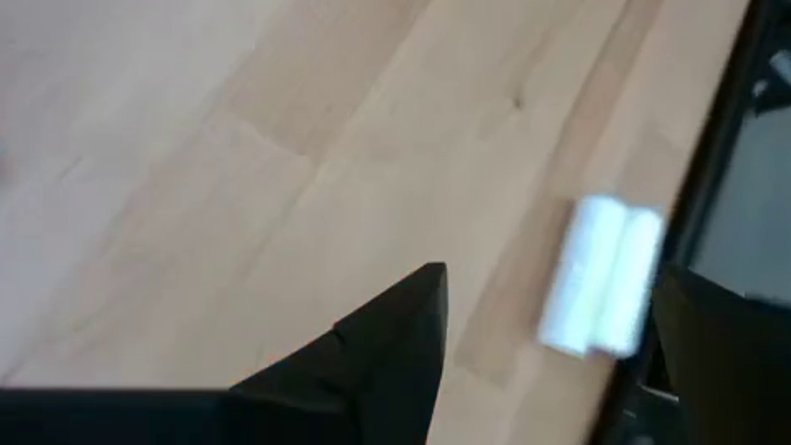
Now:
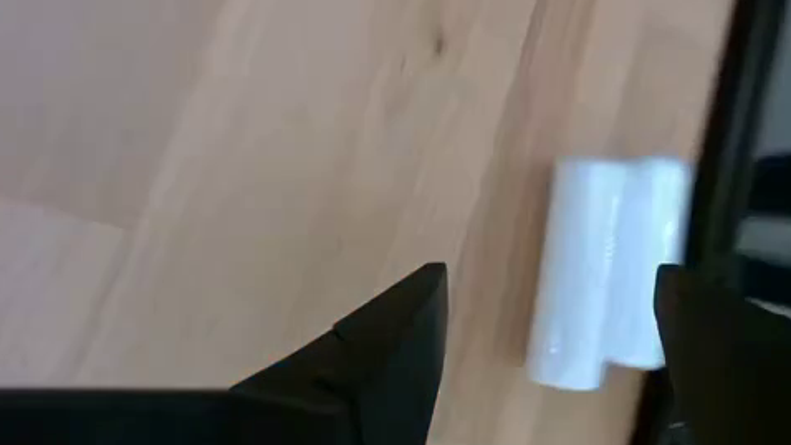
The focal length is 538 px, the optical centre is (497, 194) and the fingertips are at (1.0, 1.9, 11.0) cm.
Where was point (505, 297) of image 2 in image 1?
[529, 282]
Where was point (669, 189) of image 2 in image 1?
[650, 232]
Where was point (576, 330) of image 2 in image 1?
[575, 313]
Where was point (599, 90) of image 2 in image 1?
[611, 157]
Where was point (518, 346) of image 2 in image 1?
[533, 318]
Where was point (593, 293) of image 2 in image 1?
[590, 290]
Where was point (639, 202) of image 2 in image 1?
[628, 237]
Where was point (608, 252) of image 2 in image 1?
[605, 262]
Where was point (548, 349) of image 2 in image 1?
[553, 322]
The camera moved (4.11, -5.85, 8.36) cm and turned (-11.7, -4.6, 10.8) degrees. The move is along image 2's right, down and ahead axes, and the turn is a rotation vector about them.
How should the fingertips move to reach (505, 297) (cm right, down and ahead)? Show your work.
Same point in image 1: (529, 282)
Lens distortion: small
Without the rotation = (529, 282) rotated by (11.7, 4.6, -10.8) degrees = (578, 161)
Parallax in y = 161 - 297 = -136 px
Pixels from centre = 161 - 194 = -33 px
Depth = (focal length * move down - pixels from centre * move ahead) / parallax = (538 * (-5.85) - (-33) * 8.36) / (-136) = (-3147.3 - (-275.88)) / (-136) = -2871.42 / (-136) = 21.1 cm
Right of the camera = (x - centre x) * depth / focal length = (505 - 497) * 21.1 / 538 = 0.3 cm
Down from the camera = (y - centre y) * depth / focal length = (297 - 194) * 21.1 / 538 = 4.0 cm
From the fingertips = (right, down, depth) - fingertips = (0.3, 4.0, 21.1) - (1.0, 1.9, 11.0) = (-0.7, 2.1, 10.1) cm
Would closing now pinch that exact spot? no
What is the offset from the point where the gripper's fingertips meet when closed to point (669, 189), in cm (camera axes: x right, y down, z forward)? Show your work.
Same point in image 1: (650, 232)
Lens distortion: small
Without the rotation = (650, 232) rotated by (11.7, 4.6, -10.8) degrees = (694, 87)
Parallax in y = 87 - 189 = -102 px
Pixels from centre = 87 - 194 = -107 px
Depth = (focal length * move down - pixels from centre * move ahead) / parallax = (538 * (-5.85) - (-107) * 8.36) / (-102) = (-3147.3 - (-894.52)) / (-102) = -2252.78 / (-102) = 22.1 cm
Right of the camera = (x - centre x) * depth / focal length = (669 - 497) * 22.1 / 538 = 7.1 cm
Down from the camera = (y - centre y) * depth / focal length = (189 - 194) * 22.1 / 538 = -0.2 cm
From the fingertips = (right, down, depth) - fingertips = (7.1, -0.2, 22.1) - (1.0, 1.9, 11.0) = (6.1, -2.1, 11.1) cm
Would closing now pinch that exact spot? no
